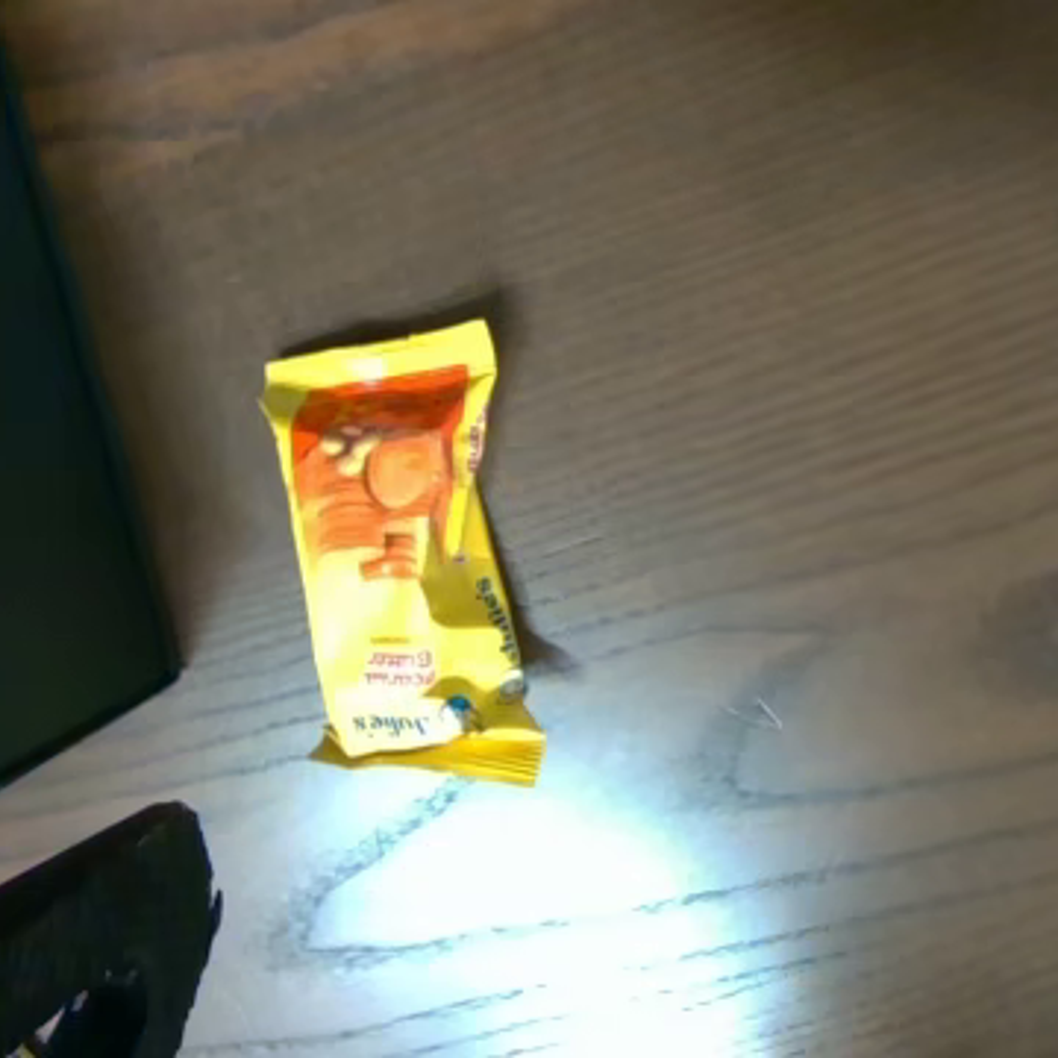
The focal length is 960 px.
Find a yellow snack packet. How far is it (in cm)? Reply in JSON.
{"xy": [374, 407], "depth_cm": 24.5}
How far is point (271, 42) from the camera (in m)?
0.251
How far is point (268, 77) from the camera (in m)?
0.252
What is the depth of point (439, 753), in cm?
24.8
